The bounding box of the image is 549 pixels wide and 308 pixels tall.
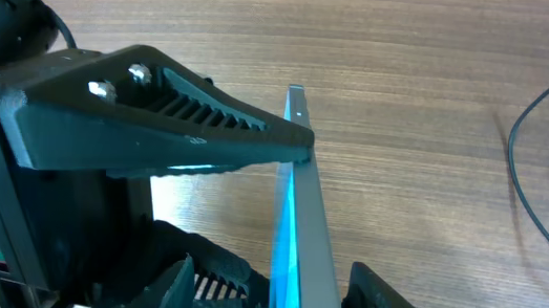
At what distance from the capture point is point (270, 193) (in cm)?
34.8

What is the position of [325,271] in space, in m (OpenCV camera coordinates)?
(0.010, 0.023, 0.066)

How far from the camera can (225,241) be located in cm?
33.2

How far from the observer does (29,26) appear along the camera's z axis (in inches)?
6.72

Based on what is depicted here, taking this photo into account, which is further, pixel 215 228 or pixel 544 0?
pixel 544 0

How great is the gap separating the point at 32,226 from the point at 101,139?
1.46 inches

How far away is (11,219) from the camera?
0.310 ft

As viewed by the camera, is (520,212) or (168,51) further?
(168,51)

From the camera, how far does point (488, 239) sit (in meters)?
0.32

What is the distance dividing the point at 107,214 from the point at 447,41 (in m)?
0.42

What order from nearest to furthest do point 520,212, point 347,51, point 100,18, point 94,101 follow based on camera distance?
point 94,101
point 520,212
point 347,51
point 100,18

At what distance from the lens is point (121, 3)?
467mm

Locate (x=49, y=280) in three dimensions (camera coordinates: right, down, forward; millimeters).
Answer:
(-71, 40, 106)

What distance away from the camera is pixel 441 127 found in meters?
0.36

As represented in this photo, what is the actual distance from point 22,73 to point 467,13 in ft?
1.57

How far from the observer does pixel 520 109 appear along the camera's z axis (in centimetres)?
36.6

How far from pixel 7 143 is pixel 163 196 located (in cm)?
27.9

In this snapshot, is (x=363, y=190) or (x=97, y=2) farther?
(x=97, y=2)

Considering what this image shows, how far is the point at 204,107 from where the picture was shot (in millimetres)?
116

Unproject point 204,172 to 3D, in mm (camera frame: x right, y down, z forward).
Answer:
(-21, 5, 101)

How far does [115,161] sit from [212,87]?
4.5 cm

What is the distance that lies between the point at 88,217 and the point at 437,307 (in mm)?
296

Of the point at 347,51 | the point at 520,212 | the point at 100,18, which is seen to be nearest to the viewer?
the point at 520,212
